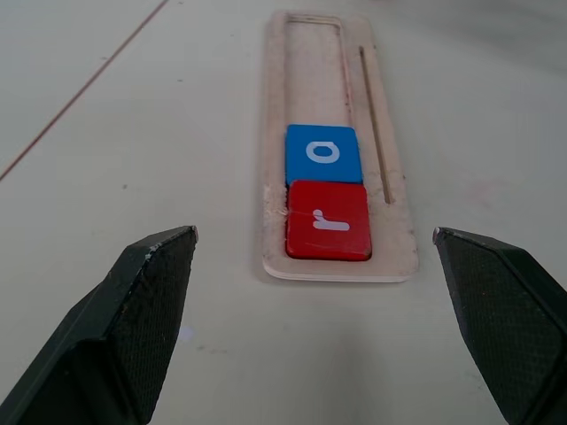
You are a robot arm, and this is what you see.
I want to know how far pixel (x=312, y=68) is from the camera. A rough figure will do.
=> about 181 mm
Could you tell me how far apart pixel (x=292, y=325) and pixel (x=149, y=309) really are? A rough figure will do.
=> about 57 mm
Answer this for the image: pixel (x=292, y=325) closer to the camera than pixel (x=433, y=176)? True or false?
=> true
